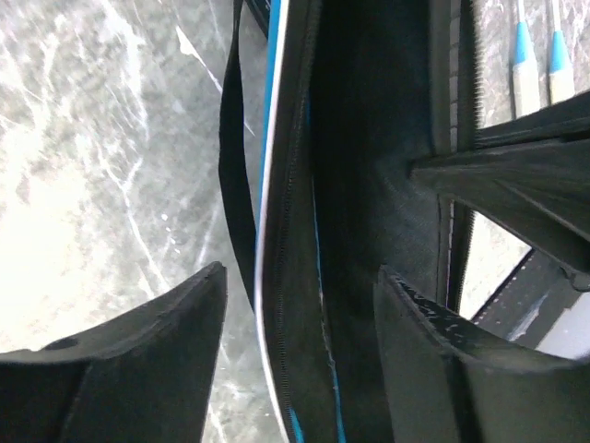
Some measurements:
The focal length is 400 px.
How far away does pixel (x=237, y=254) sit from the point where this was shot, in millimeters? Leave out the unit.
351
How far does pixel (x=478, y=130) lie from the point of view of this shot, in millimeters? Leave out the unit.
143
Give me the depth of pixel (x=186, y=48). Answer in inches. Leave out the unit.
12.5
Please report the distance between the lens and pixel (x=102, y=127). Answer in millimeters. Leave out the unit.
301
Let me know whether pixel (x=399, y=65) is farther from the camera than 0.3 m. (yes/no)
no
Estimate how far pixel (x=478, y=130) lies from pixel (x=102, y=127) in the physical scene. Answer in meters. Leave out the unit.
0.265
